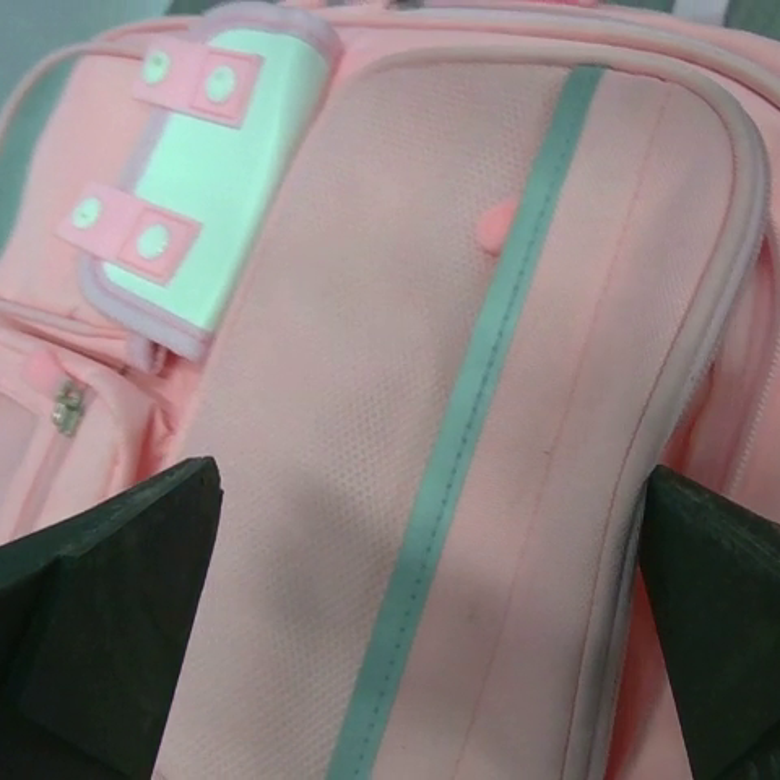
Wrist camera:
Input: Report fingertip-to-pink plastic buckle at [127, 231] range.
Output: Approx. 0.152 m
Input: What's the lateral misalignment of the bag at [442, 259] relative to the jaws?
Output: 0.005 m right
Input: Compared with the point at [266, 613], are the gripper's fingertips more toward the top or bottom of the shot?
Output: Top
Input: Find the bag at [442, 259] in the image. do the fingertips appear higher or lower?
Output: Lower
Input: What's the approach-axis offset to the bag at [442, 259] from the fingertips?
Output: Approx. 0.064 m
